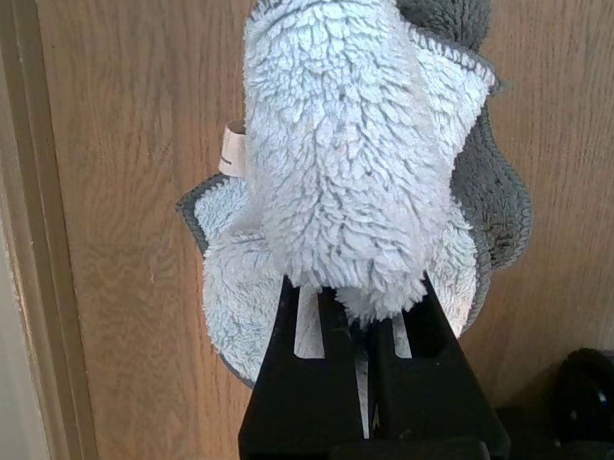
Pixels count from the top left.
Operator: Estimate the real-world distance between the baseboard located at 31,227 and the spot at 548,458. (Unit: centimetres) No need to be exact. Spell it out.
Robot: Fifty-two centimetres.
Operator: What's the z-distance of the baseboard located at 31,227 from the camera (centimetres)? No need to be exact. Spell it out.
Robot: Forty-two centimetres.
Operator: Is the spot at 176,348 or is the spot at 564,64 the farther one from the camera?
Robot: The spot at 176,348.
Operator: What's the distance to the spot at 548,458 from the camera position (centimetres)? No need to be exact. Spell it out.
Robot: Forty-two centimetres.
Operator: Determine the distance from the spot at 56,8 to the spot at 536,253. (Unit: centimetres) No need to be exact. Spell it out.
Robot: Forty-nine centimetres.
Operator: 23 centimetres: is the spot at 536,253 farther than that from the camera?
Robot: Yep.
